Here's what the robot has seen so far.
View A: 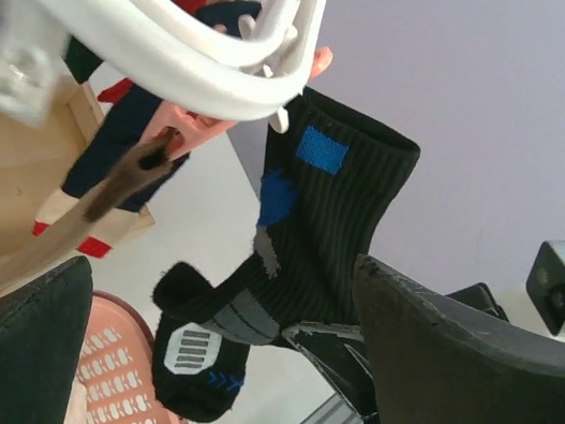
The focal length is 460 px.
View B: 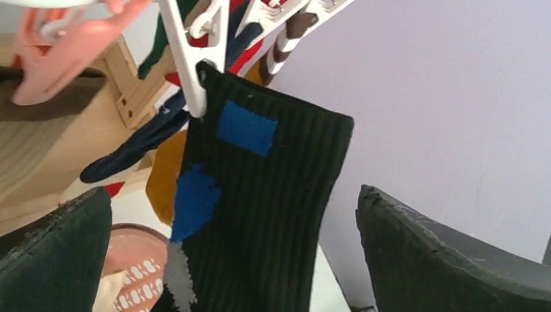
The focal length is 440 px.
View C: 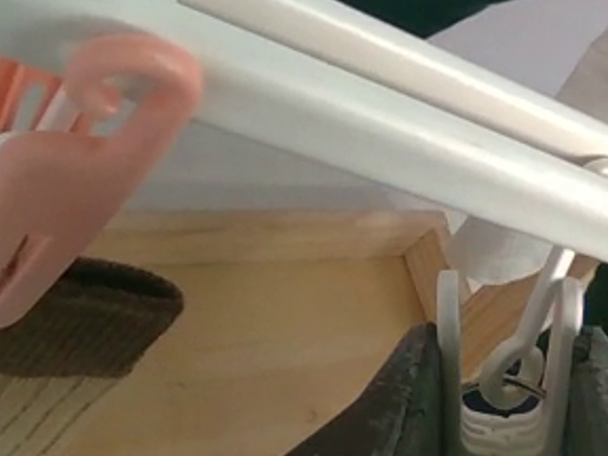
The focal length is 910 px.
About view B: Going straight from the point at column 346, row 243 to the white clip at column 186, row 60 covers 779 mm.
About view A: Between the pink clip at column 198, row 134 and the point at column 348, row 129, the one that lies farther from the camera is the point at column 348, row 129.
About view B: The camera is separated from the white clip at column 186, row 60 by 177 mm.
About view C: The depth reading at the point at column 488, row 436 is 135 mm.
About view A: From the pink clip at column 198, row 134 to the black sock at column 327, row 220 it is 100 mm.
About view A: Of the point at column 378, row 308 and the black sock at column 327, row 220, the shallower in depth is the point at column 378, row 308.
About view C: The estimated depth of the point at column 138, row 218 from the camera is 633 mm.
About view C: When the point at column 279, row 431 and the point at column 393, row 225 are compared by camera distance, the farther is the point at column 393, row 225.
